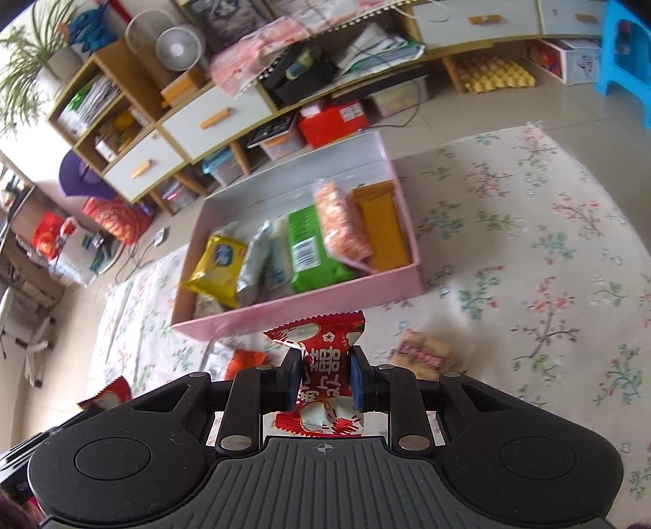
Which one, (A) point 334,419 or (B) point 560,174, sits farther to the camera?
(B) point 560,174

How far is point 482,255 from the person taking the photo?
239 millimetres

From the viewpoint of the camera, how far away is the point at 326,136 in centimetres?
99.2

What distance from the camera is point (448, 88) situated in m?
0.907

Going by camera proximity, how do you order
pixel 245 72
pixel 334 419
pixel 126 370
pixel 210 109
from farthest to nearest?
1. pixel 210 109
2. pixel 245 72
3. pixel 126 370
4. pixel 334 419

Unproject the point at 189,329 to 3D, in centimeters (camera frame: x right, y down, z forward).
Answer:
(-14.3, 5.1, 29.4)

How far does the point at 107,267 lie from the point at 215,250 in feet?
5.139

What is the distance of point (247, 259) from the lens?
0.277 meters

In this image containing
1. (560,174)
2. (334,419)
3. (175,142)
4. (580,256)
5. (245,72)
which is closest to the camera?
(334,419)

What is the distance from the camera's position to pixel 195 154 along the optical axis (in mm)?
1000

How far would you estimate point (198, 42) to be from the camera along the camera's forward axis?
0.726m

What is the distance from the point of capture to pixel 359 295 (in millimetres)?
243

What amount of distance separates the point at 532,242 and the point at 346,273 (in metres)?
0.169

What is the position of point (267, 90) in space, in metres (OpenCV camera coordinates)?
(-0.192, -0.623, 0.845)

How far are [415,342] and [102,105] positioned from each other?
3.957 ft

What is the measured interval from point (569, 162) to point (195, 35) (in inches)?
43.10

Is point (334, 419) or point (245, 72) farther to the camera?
point (245, 72)

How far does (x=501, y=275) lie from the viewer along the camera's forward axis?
0.222 meters

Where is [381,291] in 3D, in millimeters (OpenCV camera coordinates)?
(44, 8, 240)

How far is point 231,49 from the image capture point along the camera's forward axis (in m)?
0.765

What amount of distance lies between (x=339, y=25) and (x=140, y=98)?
715mm

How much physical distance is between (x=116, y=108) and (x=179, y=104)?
1.266 feet

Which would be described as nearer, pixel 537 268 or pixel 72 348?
pixel 537 268
